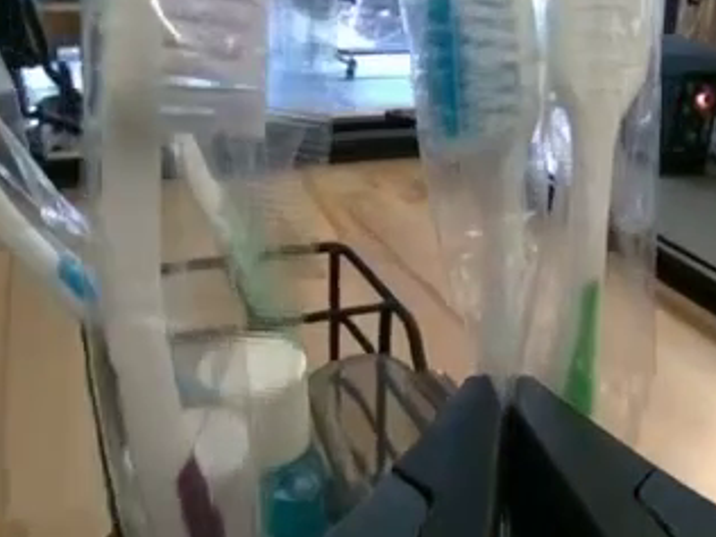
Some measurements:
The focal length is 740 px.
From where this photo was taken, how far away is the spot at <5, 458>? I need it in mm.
Roughly 291 millimetres.
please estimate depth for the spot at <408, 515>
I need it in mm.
That's 65 millimetres.
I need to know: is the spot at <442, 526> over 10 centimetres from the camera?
No.
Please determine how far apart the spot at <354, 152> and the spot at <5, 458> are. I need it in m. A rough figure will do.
Close to 0.40 metres.
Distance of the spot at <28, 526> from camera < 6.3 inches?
No.
